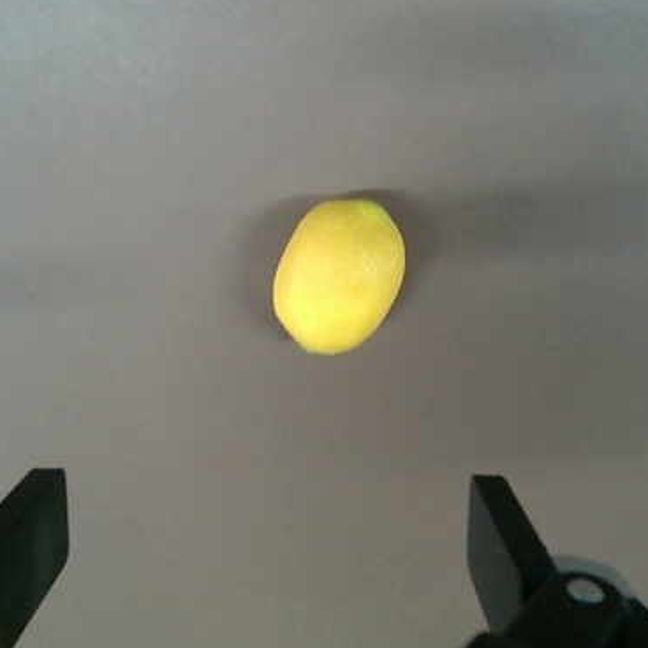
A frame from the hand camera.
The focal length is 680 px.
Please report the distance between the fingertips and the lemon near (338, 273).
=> 17 centimetres
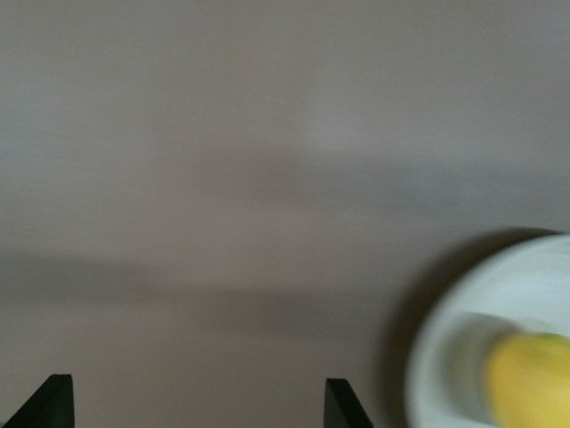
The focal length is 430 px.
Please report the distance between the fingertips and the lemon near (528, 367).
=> 21 centimetres
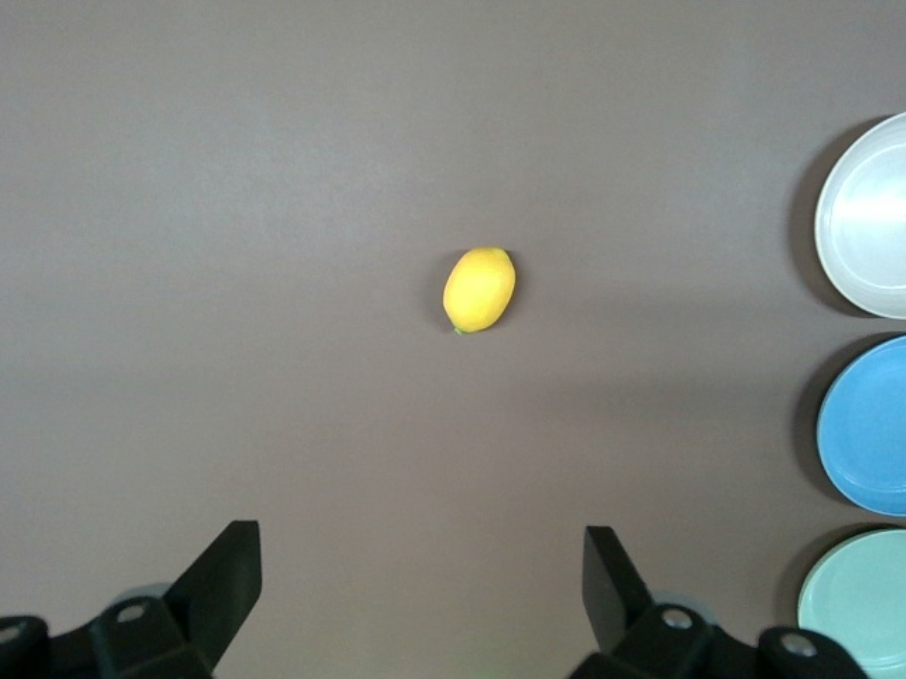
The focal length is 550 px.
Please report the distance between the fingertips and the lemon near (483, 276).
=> 37 centimetres
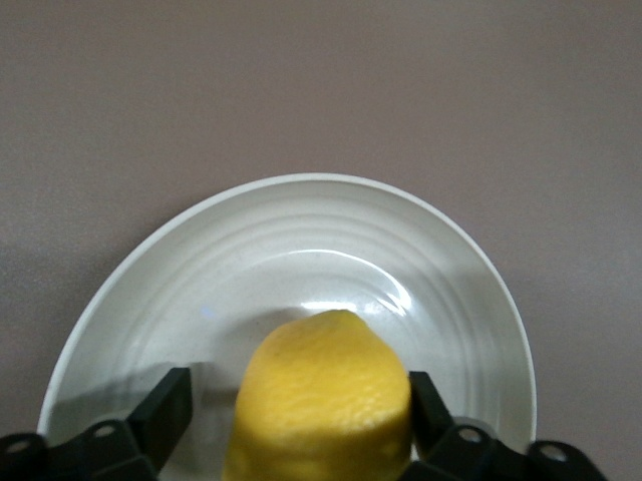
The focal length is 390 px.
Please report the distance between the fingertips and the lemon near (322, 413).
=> 5 centimetres
